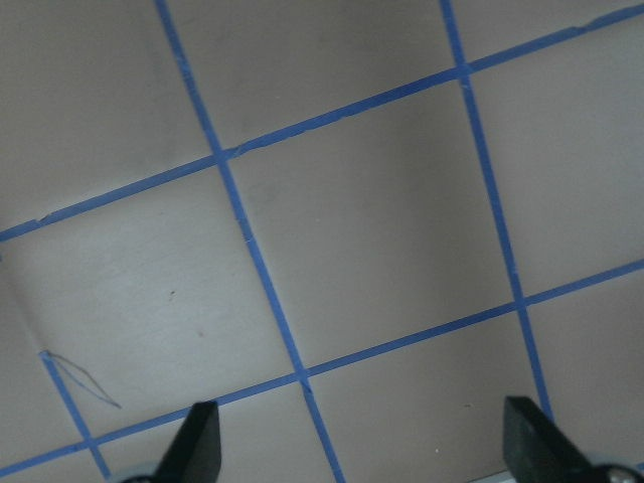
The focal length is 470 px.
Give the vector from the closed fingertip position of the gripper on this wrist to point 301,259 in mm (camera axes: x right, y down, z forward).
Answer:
(-35, -40, 312)

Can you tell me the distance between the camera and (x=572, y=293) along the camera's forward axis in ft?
1.59

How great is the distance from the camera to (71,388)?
50.0 centimetres

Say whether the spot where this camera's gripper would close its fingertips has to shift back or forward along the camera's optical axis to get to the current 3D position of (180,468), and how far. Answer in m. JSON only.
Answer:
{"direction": "back", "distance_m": 0.050}

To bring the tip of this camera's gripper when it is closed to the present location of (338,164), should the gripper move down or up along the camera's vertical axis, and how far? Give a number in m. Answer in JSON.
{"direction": "up", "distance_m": 0.132}

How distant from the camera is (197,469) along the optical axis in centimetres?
12.1

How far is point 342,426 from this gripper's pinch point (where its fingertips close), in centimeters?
38.5

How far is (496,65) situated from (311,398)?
0.38 metres

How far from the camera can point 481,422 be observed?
51.8 centimetres

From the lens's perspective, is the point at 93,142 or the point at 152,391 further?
the point at 152,391

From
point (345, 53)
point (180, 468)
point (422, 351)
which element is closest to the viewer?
point (180, 468)

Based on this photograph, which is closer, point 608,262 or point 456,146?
point 456,146

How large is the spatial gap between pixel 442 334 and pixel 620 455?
263 millimetres

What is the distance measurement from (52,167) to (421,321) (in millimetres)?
395

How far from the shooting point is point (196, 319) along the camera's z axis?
48.5cm

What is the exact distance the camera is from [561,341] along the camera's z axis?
1.632 feet

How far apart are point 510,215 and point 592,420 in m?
0.26

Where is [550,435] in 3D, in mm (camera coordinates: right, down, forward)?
(58, 50, 119)

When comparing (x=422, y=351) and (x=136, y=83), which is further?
(x=422, y=351)

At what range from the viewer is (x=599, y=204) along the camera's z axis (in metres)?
0.46

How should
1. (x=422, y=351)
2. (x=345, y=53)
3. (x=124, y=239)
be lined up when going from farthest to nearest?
(x=422, y=351) > (x=124, y=239) > (x=345, y=53)

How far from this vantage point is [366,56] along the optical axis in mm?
429

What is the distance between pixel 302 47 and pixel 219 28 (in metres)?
0.08

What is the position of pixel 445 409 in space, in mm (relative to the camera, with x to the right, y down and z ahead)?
(133, 184, 514)

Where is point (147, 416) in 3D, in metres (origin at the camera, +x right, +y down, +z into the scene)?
(-0.193, 0.190, 0.509)

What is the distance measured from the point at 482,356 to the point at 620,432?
0.19 m

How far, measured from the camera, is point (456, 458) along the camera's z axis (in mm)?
529
